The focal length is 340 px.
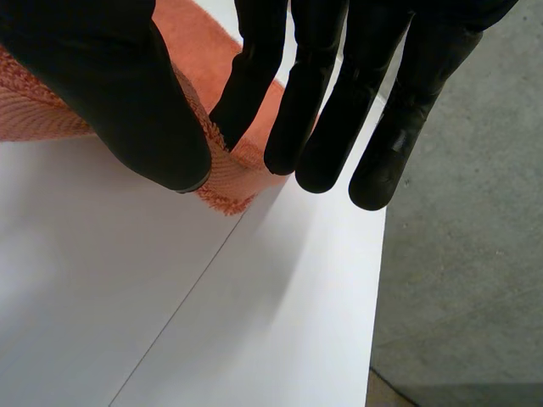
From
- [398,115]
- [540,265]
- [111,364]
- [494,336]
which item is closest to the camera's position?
[398,115]

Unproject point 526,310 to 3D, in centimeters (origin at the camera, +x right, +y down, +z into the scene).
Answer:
(62.4, 26.6, 80.1)

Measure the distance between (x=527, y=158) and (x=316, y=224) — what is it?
0.578 m

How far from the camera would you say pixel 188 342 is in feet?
0.528

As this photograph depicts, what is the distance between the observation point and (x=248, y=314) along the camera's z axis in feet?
0.621

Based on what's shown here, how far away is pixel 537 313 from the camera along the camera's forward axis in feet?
2.606

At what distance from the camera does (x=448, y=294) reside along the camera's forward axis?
857 mm

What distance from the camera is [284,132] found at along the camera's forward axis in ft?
0.464

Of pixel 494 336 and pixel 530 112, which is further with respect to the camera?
pixel 494 336

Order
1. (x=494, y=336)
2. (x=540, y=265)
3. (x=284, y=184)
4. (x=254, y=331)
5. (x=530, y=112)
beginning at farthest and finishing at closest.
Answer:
1. (x=494, y=336)
2. (x=540, y=265)
3. (x=530, y=112)
4. (x=284, y=184)
5. (x=254, y=331)

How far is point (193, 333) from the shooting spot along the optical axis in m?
0.165

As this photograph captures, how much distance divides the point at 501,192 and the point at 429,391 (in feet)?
2.559

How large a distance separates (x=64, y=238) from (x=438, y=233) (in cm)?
79.2

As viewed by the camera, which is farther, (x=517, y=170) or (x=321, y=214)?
(x=517, y=170)

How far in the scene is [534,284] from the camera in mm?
755

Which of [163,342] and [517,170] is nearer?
[163,342]

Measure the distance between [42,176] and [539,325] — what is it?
1.057 meters

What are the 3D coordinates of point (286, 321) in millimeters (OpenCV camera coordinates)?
(11, 73, 202)

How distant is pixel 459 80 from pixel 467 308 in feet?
1.930

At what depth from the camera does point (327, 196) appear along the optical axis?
0.309 m

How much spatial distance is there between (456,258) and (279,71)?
65.1 cm

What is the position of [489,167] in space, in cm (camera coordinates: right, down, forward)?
(43.8, -6.6, 65.5)

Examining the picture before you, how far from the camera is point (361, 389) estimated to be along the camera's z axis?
8.15 inches
